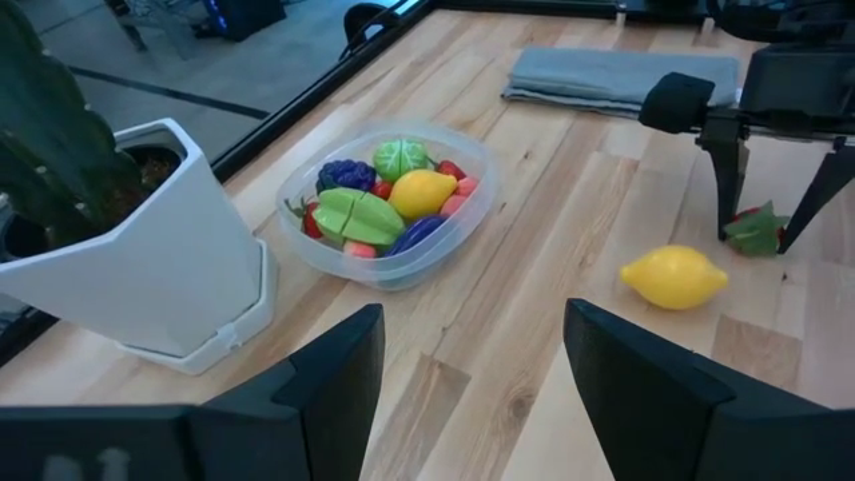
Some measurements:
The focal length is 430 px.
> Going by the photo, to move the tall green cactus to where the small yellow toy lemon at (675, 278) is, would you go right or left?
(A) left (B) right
(B) right
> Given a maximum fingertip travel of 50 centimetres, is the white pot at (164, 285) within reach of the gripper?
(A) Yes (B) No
(A) Yes
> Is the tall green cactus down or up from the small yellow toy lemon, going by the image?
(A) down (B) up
(B) up
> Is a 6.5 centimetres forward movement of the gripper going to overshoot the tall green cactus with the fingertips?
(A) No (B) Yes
(A) No
